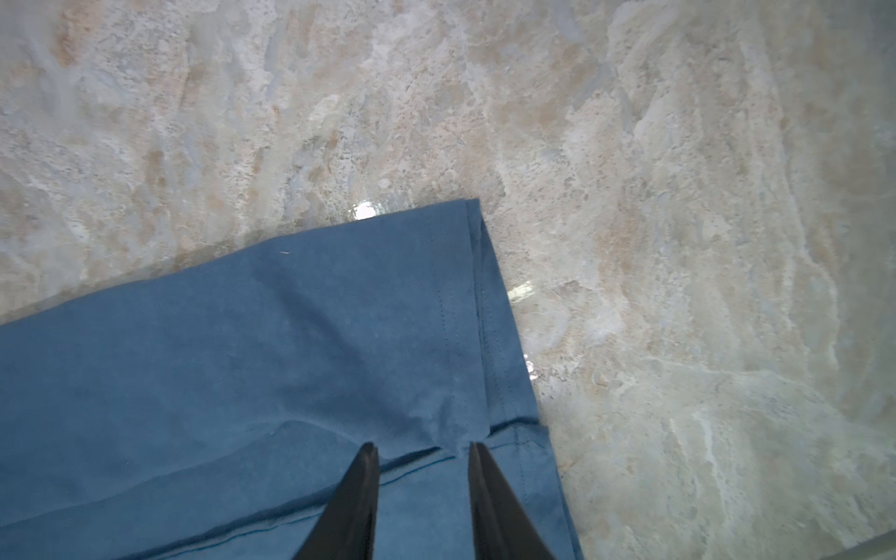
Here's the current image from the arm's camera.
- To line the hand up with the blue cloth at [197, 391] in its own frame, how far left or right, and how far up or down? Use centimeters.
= left: 12.7, down: 3.8
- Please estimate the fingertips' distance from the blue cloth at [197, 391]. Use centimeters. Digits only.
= 14.7
